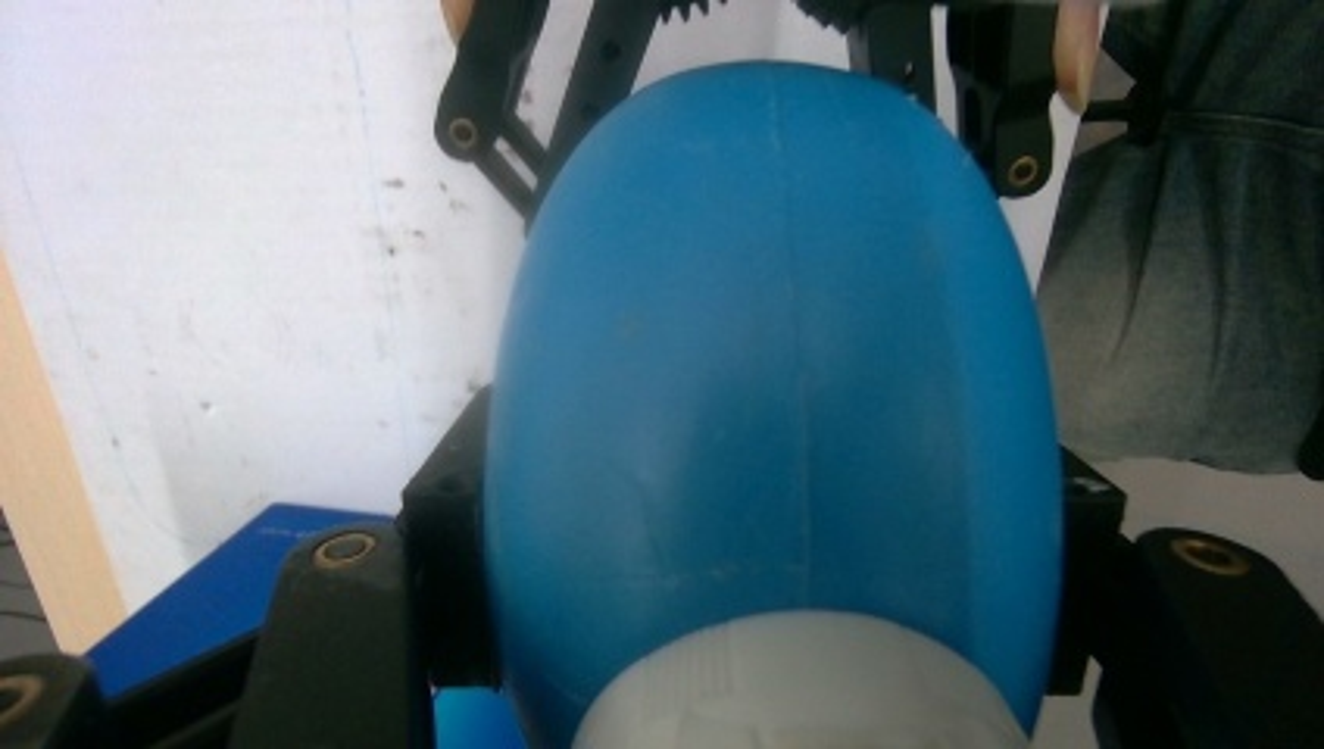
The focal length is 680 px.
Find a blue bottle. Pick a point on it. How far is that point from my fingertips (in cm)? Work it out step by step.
Where the fingertips would meet: at (720, 420), depth ≈ 11.4 cm
Blue bottle: at (772, 388), depth ≈ 6.6 cm
Ahead = object depth - fingertip depth = 6.6 - 11.4 = -4.8 cm
Right of the fingertips ≈ 0.1 cm
Down from the fingertips ≈ -0.6 cm
Total distance = √(ahead² + right² + down²) = √((-4.8)² + 0.1² + (-0.6)²) = 4.8 cm
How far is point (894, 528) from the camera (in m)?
0.065
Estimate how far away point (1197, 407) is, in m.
0.399
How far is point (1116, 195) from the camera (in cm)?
41.9
